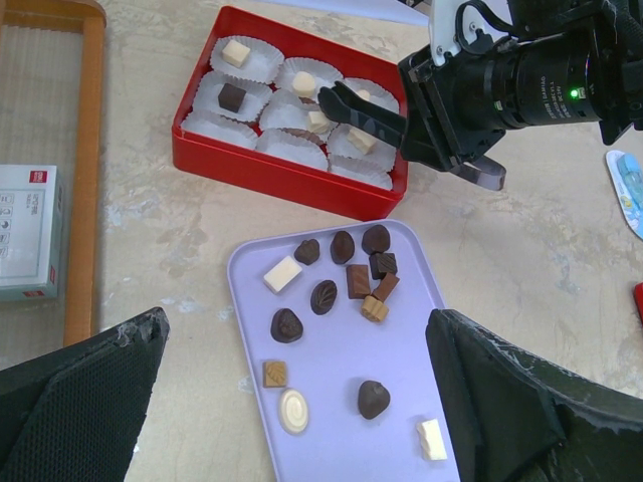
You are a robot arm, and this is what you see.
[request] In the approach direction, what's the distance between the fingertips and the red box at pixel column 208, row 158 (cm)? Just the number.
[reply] 27.8
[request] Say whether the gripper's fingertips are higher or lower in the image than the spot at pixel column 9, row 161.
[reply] Lower.
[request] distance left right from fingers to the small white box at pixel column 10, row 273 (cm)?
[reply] left: 23.4
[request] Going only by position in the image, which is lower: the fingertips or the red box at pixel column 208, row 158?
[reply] The fingertips.
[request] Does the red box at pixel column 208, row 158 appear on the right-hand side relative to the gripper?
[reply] Nope.
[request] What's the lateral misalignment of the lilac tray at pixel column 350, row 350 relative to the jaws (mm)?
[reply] right: 29
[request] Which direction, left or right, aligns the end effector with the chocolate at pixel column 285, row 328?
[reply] left
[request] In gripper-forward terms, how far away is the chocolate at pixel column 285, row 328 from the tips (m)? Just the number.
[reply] 0.134
